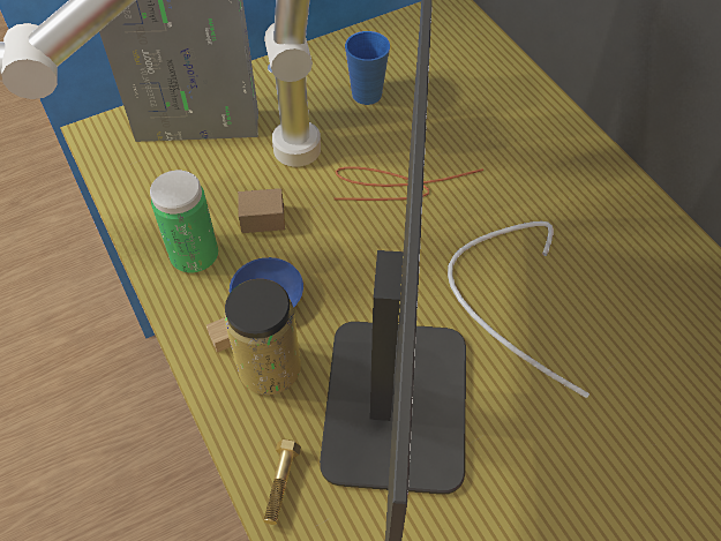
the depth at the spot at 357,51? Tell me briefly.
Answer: About 49.1 in.
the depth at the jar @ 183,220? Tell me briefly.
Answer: About 38.9 in.
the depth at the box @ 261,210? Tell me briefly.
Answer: About 43.3 in.
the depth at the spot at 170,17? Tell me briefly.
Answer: About 41.1 in.
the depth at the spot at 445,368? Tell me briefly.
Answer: About 39.0 in.
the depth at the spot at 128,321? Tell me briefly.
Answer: About 81.8 in.
